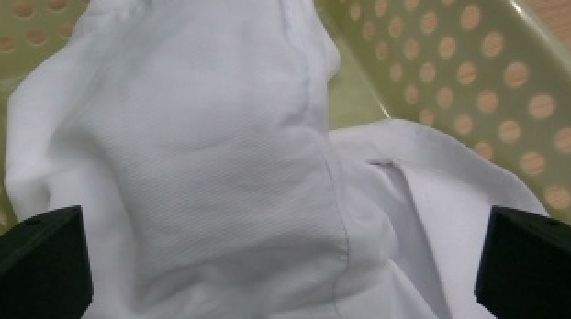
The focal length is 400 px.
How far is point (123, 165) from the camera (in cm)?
12.2
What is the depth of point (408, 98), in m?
0.200
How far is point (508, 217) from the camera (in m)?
0.079
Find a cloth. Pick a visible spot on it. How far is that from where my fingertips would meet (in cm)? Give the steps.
Where the fingertips would meet: pixel (276, 224), depth ≈ 11.4 cm
Cloth: pixel (239, 217), depth ≈ 11.5 cm
Ahead = object depth − fingertip depth = 11.5 − 11.4 = 0.1 cm
Right of the fingertips ≈ -1.0 cm
Down from the fingertips ≈ -0.2 cm
Total distance = √(ahead² + right² + down²) = √(0.1² + (-1.0)² + (-0.2)²) = 1.0 cm
